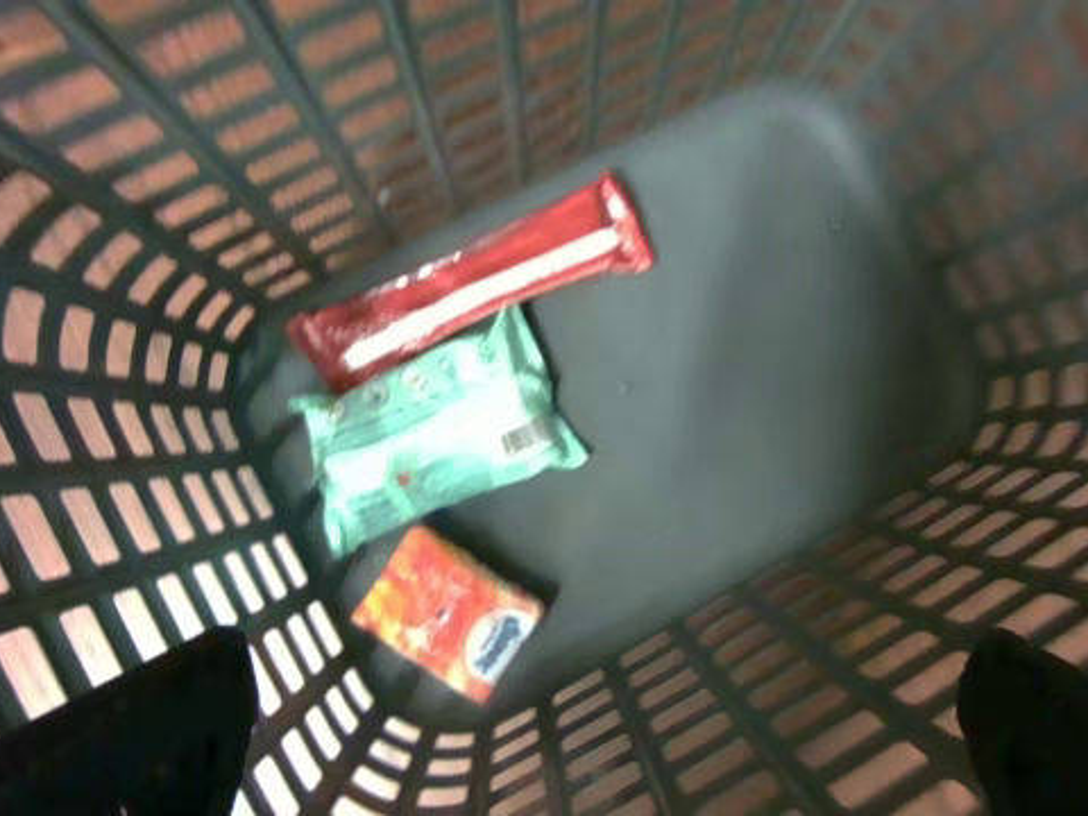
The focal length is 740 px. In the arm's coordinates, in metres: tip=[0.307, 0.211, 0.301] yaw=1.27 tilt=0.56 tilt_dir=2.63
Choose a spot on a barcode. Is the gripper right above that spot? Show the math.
Barcode: pixel (531, 434)
Spot straight below the gripper: (529, 527)
Gap right in the picture ~ -0.001 m
Gap up in the picture ~ 0.046 m
Picture right, in the arm's axes = (cos(yaw), sin(yaw)) = (cos(1.27), sin(1.27)) = (0.296, 0.955)
Picture up, in the arm's axes = (-sin(yaw), cos(yaw)) = (-0.955, 0.296)
Move = gap right * picture right + gap up * picture up = -0.001 * (0.296, 0.955) + 0.046 * (-0.955, 0.296) = (-0.044, 0.013) m
New position = tip + move = (0.307, 0.211) + (-0.044, 0.013) = (0.263, 0.224) m
Distance to move = sqrt((-0.044)**2 + 0.013**2) = 0.046 m
Lined up (within 0.02 m)? 0.046 >= 0.02, so no
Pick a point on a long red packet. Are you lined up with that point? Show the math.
Long red packet: pixel (581, 239)
Spot straight below the gripper: (529, 527)
Gap right in the picture ~ 0.023 m
Gap up in the picture ~ 0.143 m
Picture right, in the arm's axes = (cos(yaw), sin(yaw)) = (cos(1.27), sin(1.27)) = (0.296, 0.955)
Picture up, in the arm's axes = (-sin(yaw), cos(yaw)) = (-0.955, 0.296)
Move = gap right * picture right + gap up * picture up = 0.023 * (0.296, 0.955) + 0.143 * (-0.955, 0.296) = (-0.130, 0.064) m
New position = tip + move = (0.307, 0.211) + (-0.130, 0.064) = (0.177, 0.275) m
Distance to move = sqrt((-0.130)**2 + 0.064**2) = 0.145 m
Lined up (within 0.02 m)? 0.145 >= 0.02, so no
